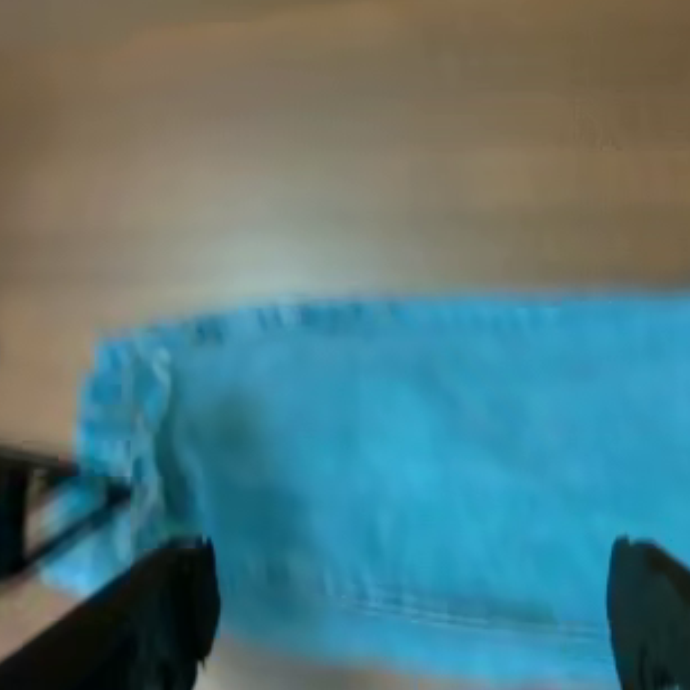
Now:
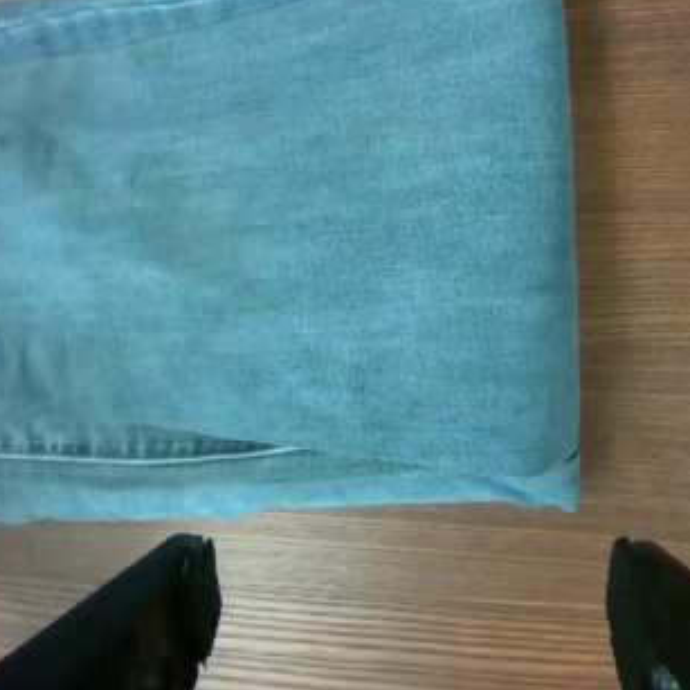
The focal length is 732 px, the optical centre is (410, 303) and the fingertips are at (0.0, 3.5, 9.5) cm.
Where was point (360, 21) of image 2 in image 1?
[662, 335]
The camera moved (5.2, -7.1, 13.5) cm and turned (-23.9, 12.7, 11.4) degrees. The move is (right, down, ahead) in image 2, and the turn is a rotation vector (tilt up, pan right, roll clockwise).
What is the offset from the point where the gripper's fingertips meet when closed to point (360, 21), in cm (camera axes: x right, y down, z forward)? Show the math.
In image 1: (662, 335)
Lens distortion: small
Corrected for the turn = (662, 335) rotated by (23.9, -12.7, -11.4) degrees = (473, -14)
Shift in x = 473 - 360 = 113 px
Pixels from centre = 473 - 410 = 63 px
Depth = (focal length · move right - pixels from centre · move ahead) / shift = (732 · 5.2 - 63 · 13.5) / 113 = (3806.4 - 850.5) / 113 = 2955.9 / 113 = 26.2 cm
Right of the camera = (x - centre x) · depth / focal length = (360 - 410) · 26.2 / 732 = -1.8 cm
Down from the camera = (y - centre y) · depth / focal length = (21 - 303) · 26.2 / 732 = -10.1 cm
Offset = (right, down, depth) - fingertips = (-1.8, -10.1, 26.2) - (0.0, 3.5, 9.5) = (-1.8, -13.6, 16.7) cm
Would the fingertips close on that exact spot? no
